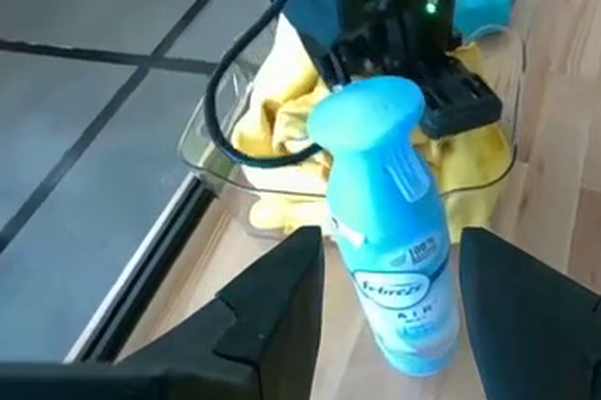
Q: Relative to my fingertips, how far to the side is the yellow towel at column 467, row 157? Round it.
A: right by 7 centimeters
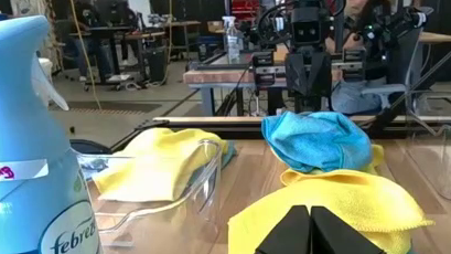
Q: Relative to my fingertips, how far to the side is the yellow towel at column 148, row 179? Round it.
A: left by 20 centimeters
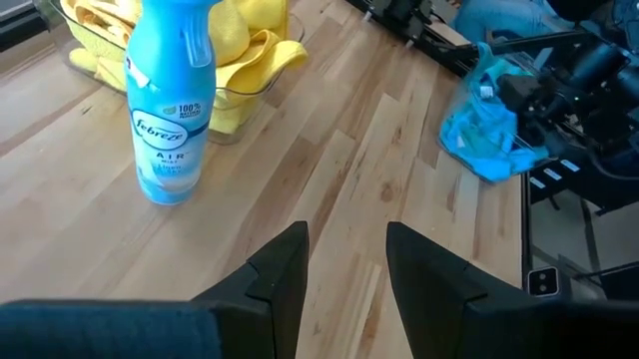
Q: Relative to my fingertips, how far to the side is the blue spray bottle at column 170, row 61? Round it.
A: left by 10 centimeters
